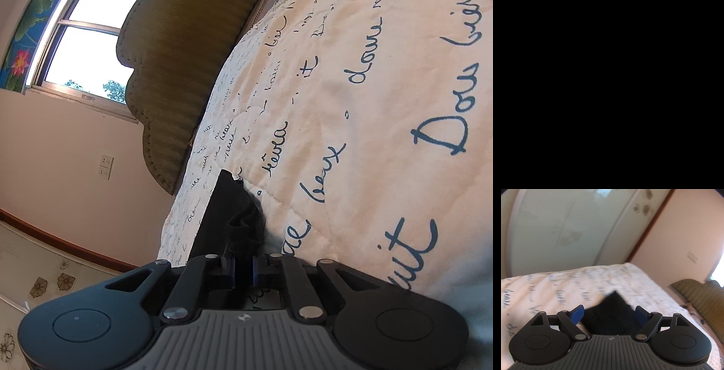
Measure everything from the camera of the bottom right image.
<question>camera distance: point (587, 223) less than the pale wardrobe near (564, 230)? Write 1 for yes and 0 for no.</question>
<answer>0</answer>
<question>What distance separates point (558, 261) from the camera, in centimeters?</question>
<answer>66.8 cm</answer>
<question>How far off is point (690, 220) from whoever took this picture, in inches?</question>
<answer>39.8 in</answer>
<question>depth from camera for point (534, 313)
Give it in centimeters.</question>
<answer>16.7 cm</answer>
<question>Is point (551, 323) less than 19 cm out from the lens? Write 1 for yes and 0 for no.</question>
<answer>1</answer>
